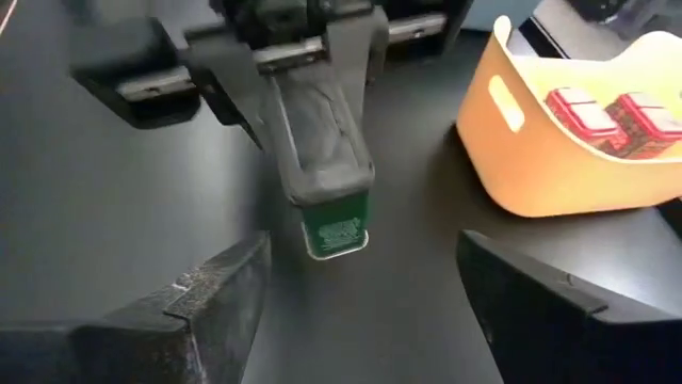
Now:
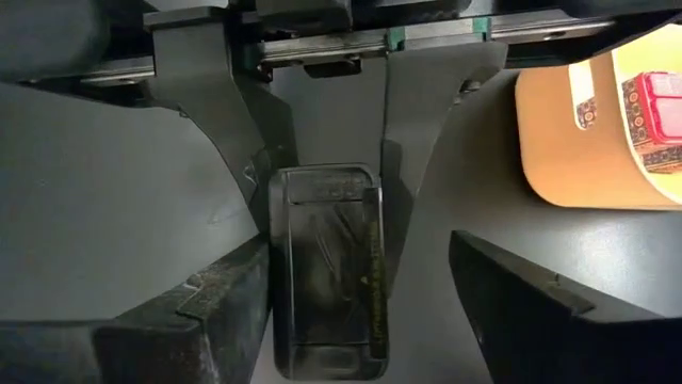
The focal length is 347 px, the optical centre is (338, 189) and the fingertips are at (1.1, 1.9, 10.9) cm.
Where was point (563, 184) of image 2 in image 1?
[526, 191]
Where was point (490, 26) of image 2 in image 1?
out of view
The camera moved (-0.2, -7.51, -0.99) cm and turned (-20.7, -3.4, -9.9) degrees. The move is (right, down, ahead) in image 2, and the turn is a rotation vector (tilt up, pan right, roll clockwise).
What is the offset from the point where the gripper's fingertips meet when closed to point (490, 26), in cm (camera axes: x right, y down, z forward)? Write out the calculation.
Match in image 1: out of view, so can't triangulate
Estimated depth ~ 9.3 cm
Right of the camera = (x - centre x) * depth / focal length = (490 - 338) * 9.3 / 347 = 4.1 cm
Down from the camera = (y - centre y) * depth / focal length = (26 - 189) * 9.3 / 347 = -4.4 cm
From the fingertips = (right, down, depth) - fingertips = (4.1, -4.4, 9.3) - (1.1, 1.9, 10.9) = (3.0, -6.3, -1.6) cm
Between the fingers? no
